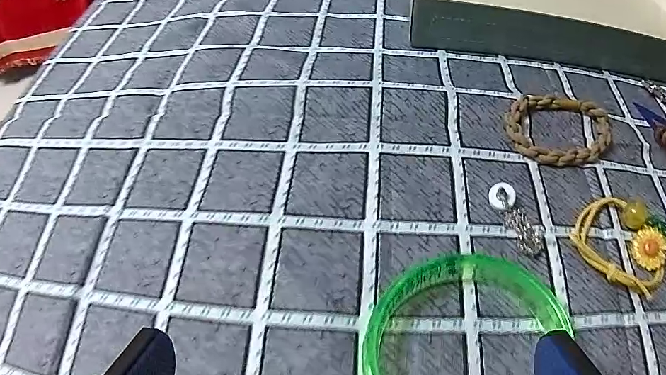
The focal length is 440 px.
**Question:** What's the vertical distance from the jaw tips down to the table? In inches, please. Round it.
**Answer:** 1 inch

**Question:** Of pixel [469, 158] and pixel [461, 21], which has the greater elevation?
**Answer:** pixel [461, 21]

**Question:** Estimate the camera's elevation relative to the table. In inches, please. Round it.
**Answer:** 6 inches

